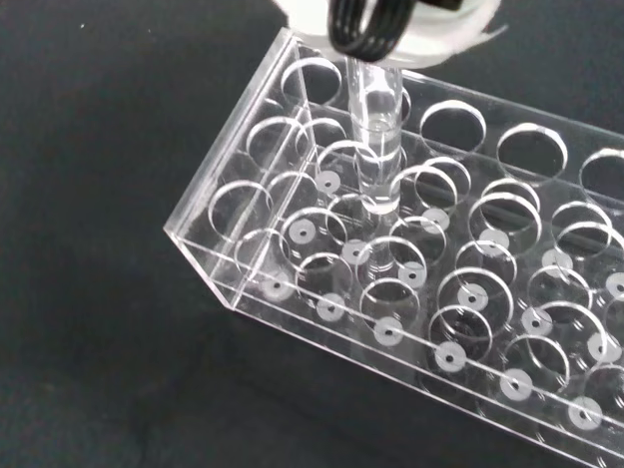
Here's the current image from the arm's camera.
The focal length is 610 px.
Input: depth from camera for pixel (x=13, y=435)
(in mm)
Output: approx. 231mm
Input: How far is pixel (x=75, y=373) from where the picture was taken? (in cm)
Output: approx. 24cm
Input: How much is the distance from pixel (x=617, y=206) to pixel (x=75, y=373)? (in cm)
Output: approx. 22cm
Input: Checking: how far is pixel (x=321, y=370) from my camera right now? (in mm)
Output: approx. 229mm
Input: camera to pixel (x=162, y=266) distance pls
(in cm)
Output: approx. 25cm
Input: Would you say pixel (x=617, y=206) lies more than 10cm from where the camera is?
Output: yes
